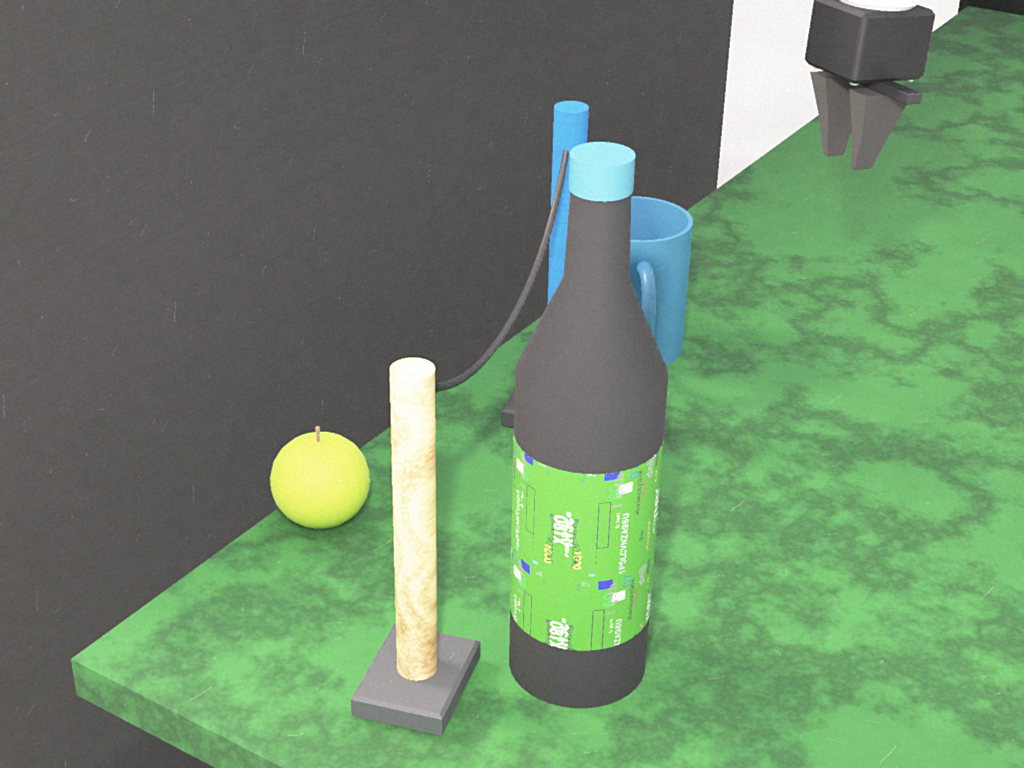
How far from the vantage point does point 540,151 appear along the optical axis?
1.830m

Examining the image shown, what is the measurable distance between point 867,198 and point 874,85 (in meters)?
0.587

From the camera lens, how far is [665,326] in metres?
1.139

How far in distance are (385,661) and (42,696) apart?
0.629m

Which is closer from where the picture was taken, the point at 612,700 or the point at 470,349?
the point at 612,700

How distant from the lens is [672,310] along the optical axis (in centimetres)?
113.7

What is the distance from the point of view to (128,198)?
4.165ft

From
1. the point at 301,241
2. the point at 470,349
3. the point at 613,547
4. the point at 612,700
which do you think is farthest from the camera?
the point at 470,349

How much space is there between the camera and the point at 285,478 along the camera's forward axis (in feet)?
3.095

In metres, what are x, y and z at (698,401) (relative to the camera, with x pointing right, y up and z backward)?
(0.134, -0.013, -1.114)

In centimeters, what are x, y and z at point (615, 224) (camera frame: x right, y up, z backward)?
(4.8, 7.4, -71.8)

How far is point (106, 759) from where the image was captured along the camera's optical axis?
57.41 inches

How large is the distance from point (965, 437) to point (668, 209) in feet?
0.889

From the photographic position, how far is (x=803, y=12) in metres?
4.057

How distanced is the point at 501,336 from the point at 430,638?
183 millimetres

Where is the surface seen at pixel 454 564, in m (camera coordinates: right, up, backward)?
(-0.035, -0.109, -0.942)

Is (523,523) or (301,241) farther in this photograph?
(301,241)

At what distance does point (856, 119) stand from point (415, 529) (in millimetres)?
340

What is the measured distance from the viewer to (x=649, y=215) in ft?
3.838

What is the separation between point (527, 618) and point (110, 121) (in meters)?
0.618

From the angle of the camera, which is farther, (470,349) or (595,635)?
(470,349)

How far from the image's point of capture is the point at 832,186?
1461mm

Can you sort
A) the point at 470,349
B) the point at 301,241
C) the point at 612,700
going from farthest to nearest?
1. the point at 470,349
2. the point at 301,241
3. the point at 612,700
